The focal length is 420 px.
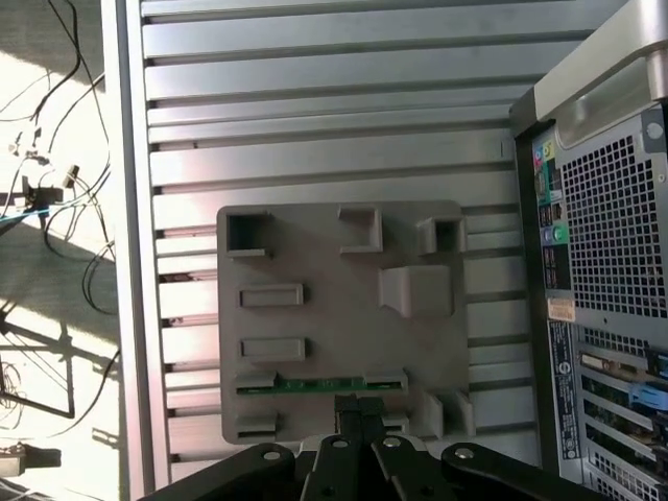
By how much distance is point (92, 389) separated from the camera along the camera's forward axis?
118.0cm

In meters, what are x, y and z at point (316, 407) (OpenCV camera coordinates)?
(-0.013, 0.131, 0.358)

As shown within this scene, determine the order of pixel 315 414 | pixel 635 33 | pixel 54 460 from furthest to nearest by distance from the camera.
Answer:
pixel 54 460
pixel 315 414
pixel 635 33

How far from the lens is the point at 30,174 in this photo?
1.186 meters

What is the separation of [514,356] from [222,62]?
0.377 m

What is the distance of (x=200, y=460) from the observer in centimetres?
36.3

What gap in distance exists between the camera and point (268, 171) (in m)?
0.373

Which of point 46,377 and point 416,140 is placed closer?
point 416,140

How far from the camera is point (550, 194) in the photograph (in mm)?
338

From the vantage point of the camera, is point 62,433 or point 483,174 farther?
point 62,433

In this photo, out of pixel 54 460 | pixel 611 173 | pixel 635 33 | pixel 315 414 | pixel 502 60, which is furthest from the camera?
pixel 54 460

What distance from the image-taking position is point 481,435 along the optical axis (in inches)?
14.53

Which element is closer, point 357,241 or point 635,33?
point 635,33

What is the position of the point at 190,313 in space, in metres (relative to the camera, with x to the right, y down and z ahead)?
(-0.126, 0.051, 0.368)

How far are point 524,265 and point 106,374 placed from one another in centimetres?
120.4

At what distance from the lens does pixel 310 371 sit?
14.17 inches

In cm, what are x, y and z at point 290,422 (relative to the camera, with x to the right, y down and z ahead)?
(-3.6, 14.4, 35.8)

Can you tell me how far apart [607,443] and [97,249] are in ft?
4.159

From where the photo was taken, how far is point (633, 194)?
0.249m

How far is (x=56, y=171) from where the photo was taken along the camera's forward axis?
1196 mm

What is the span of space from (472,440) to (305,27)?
40.5cm

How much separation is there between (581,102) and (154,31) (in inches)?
14.40

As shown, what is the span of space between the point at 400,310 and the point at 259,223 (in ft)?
0.576
